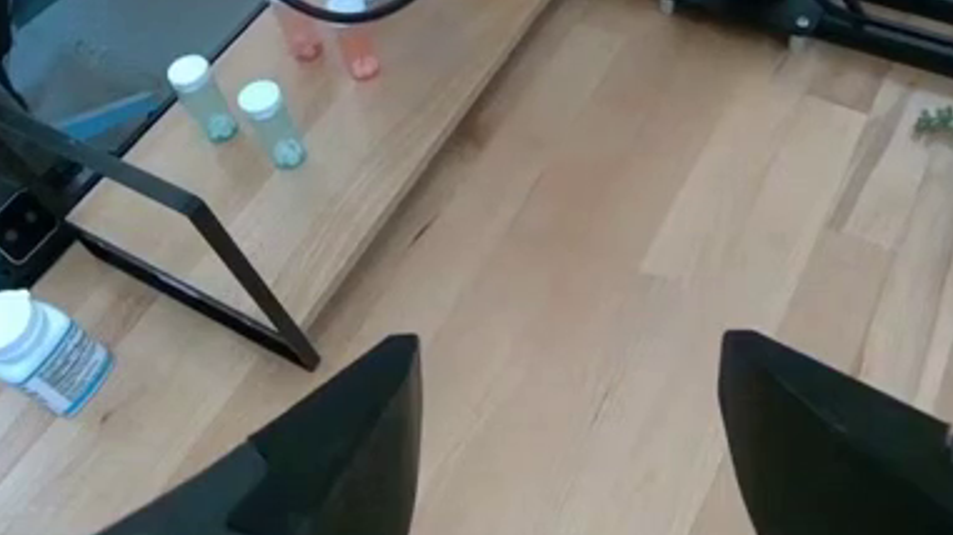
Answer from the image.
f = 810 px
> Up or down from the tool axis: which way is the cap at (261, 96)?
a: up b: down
b: down
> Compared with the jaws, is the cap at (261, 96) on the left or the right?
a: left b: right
a: left
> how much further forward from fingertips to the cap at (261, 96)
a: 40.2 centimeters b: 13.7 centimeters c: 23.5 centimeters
a: 40.2 centimeters
